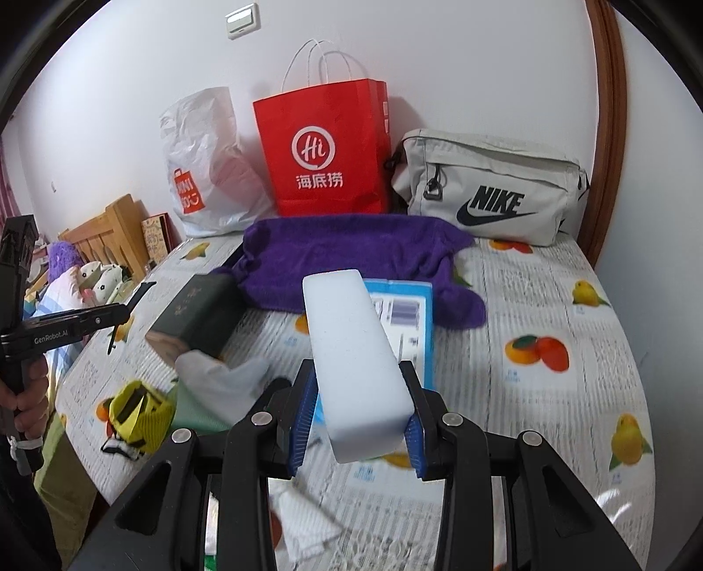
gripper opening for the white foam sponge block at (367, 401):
3.0 cm
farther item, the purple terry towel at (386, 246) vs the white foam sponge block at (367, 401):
the purple terry towel
